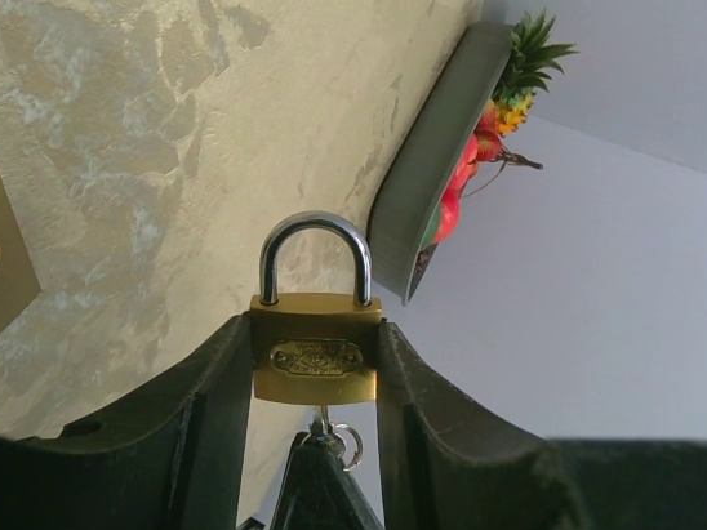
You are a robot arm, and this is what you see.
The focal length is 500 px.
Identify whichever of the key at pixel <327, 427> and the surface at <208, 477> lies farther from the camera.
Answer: the key at pixel <327, 427>
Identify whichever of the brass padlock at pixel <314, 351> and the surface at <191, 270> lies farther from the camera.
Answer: the surface at <191, 270>
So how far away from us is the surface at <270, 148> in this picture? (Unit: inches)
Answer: 9.9 inches
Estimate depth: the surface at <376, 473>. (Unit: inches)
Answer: 2.9 inches
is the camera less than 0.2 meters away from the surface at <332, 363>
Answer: yes
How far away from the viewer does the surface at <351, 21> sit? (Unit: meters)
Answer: 0.278 meters
